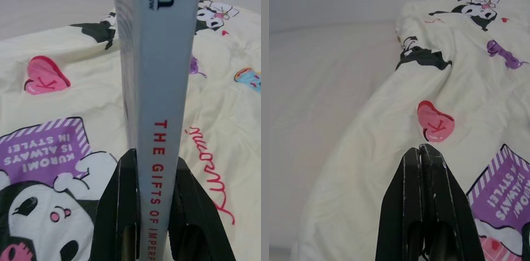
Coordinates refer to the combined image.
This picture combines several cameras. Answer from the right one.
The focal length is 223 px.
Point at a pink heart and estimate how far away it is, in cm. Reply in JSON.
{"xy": [435, 122], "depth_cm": 32.8}
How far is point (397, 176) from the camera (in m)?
0.085
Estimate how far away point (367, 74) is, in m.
0.496
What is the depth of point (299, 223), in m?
0.238
